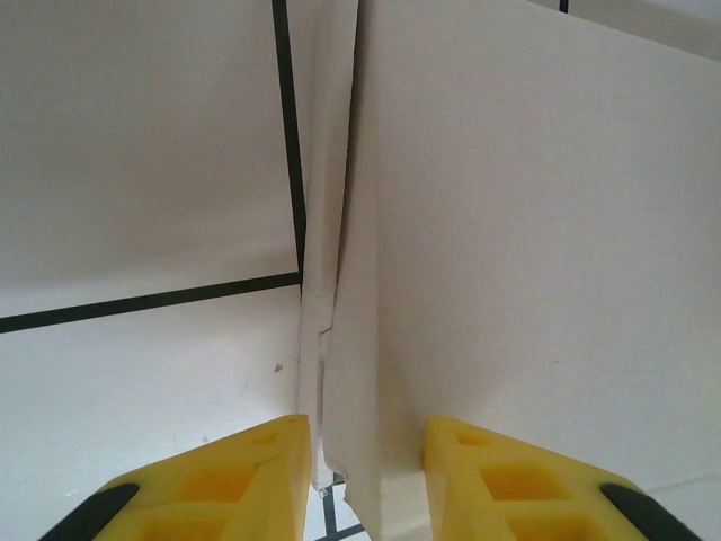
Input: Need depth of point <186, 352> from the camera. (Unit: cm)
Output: 13.0 centimetres
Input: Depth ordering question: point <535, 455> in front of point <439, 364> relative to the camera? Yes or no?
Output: yes
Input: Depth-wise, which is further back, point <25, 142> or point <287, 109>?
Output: point <287, 109>
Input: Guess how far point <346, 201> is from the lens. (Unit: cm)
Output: 12.6 centimetres
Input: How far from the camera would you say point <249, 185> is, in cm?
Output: 12.6 centimetres
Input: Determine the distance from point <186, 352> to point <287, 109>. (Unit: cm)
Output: 7.6 centimetres
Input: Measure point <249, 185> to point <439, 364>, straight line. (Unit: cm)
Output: 7.2 centimetres
